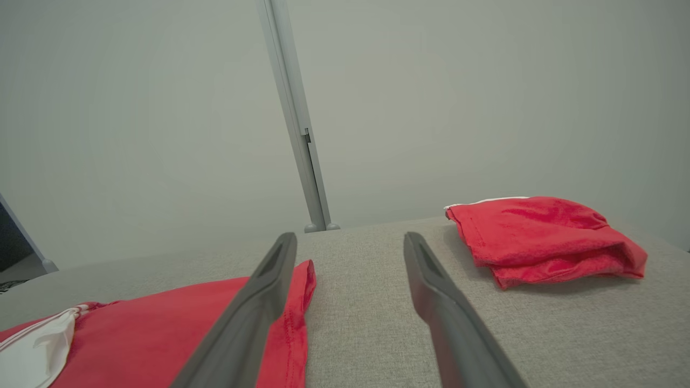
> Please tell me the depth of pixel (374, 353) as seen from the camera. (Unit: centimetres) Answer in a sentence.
Pixel (374, 353) appears at a camera distance of 20.4 cm.
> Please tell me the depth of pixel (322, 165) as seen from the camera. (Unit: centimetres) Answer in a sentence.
Pixel (322, 165) appears at a camera distance of 67.4 cm.
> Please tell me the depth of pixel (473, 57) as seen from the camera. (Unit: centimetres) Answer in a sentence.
Pixel (473, 57) appears at a camera distance of 55.0 cm.
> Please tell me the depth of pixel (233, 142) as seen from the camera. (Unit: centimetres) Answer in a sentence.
Pixel (233, 142) appears at a camera distance of 67.9 cm.
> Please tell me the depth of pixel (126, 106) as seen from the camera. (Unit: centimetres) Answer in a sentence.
Pixel (126, 106) appears at a camera distance of 65.7 cm.
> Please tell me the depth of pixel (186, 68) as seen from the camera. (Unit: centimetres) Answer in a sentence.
Pixel (186, 68) appears at a camera distance of 61.5 cm.
